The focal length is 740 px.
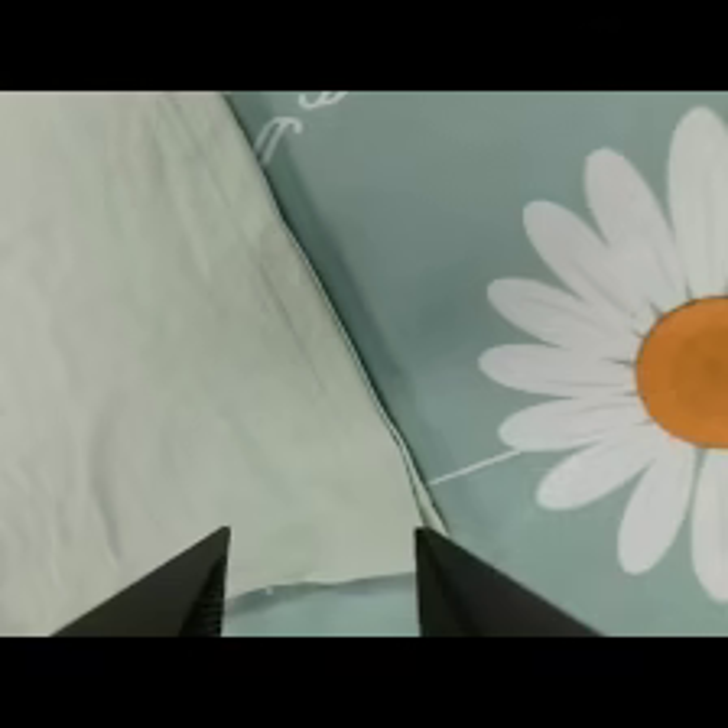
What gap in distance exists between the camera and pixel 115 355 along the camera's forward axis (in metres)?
0.286

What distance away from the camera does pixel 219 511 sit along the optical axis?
283 mm

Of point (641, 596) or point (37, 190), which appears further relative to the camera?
point (37, 190)

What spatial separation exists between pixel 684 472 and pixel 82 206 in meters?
0.222

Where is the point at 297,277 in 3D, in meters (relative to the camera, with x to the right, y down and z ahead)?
(-0.006, -0.040, 0.236)

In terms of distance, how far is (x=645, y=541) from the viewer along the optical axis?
0.665ft

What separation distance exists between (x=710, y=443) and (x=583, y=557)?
5.0 cm

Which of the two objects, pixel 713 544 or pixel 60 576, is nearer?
pixel 713 544

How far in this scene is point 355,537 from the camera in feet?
0.849

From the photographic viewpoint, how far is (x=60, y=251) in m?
0.285

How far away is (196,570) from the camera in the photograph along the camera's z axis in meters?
0.161

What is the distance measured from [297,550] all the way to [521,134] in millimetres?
159

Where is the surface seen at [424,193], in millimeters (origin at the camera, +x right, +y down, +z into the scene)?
(30, -58, 203)

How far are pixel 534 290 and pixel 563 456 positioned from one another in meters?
0.047

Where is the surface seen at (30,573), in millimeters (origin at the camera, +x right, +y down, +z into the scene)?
(-131, 78, 343)

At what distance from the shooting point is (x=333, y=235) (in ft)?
0.733

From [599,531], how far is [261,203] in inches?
5.52

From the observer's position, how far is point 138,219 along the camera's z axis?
0.875 feet

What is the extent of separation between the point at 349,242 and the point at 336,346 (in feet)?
0.110

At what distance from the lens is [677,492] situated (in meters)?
0.194

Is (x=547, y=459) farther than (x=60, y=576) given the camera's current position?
No
